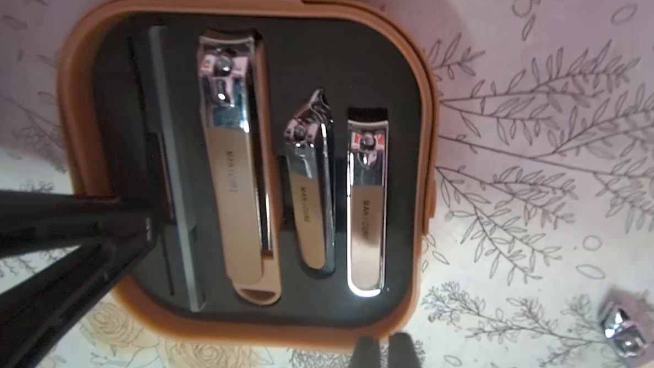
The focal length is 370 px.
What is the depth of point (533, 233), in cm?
13.4
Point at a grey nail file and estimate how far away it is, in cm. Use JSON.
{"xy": [184, 216], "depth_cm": 12.1}
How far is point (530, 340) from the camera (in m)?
0.15
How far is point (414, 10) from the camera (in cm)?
11.4
